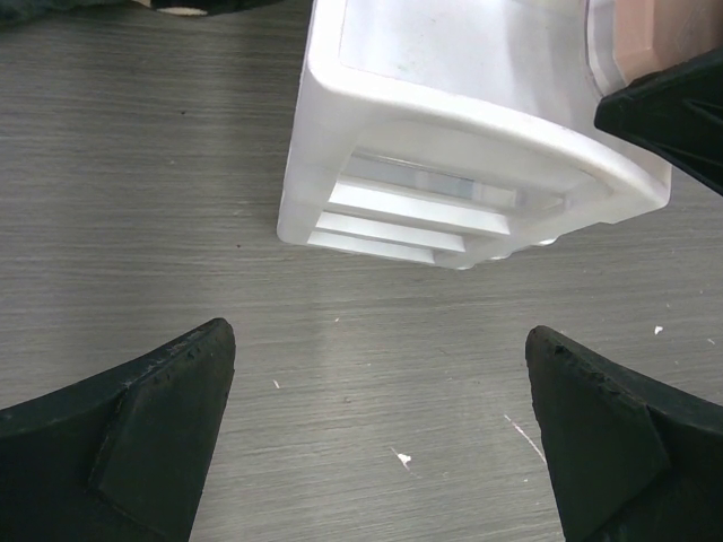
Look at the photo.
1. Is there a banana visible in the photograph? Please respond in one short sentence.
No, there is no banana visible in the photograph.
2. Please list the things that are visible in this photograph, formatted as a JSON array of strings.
["white plastic container with slatted openings", "pinkish-tan object", "black pointed object", "dark gripper fingers", "dark item at the top left edge", "grey wood-grain surface"]
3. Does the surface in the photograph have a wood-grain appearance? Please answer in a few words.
Yes, it does.
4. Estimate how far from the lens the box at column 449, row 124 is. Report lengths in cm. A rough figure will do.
16
